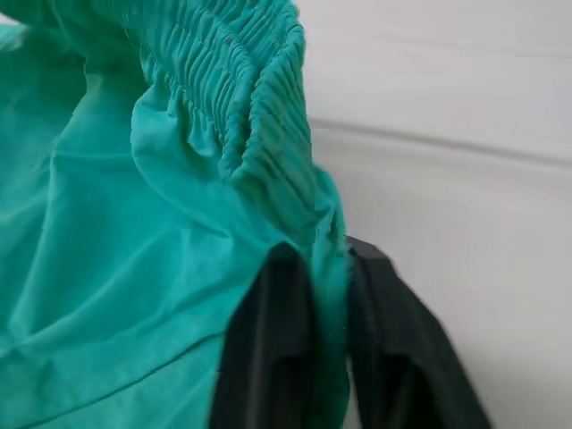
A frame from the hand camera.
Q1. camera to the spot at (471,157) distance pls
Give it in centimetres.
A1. 16.8 cm.

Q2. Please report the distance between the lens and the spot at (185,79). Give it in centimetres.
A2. 11.9 cm.

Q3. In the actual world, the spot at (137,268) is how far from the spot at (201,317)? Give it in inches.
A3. 1.1 in.

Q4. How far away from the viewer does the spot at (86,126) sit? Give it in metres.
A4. 0.152 m.

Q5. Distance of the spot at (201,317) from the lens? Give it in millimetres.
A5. 101 mm.

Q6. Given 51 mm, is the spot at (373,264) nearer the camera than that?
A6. Nope.

